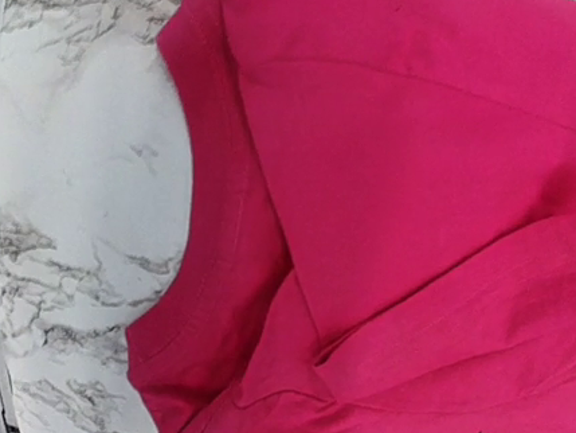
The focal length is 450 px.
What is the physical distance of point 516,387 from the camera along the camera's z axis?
7.72 inches

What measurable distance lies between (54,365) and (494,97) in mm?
258

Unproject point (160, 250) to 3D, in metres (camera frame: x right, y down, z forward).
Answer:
(-0.058, 0.015, 0.201)

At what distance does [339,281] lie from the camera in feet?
0.625

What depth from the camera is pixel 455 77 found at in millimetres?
169

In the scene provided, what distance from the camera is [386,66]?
0.171 m

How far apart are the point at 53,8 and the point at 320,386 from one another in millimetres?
219

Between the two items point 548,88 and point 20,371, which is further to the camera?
point 20,371

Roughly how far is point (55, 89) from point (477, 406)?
0.840ft

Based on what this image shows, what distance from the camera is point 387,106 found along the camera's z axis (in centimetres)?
17.5

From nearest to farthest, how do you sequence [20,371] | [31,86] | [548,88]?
1. [548,88]
2. [31,86]
3. [20,371]

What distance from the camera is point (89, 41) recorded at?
18.3cm

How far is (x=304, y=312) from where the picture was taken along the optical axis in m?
0.193

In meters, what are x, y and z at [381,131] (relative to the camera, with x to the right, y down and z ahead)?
(0.037, -0.034, 0.177)

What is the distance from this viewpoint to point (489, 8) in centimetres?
16.3

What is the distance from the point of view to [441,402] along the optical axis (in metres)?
0.201

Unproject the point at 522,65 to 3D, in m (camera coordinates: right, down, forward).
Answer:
(0.098, -0.065, 0.167)

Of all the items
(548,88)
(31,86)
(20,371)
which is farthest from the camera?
(20,371)

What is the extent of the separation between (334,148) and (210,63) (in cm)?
6.2

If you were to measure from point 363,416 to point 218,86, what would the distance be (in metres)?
0.166

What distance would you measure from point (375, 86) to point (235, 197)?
0.072 meters
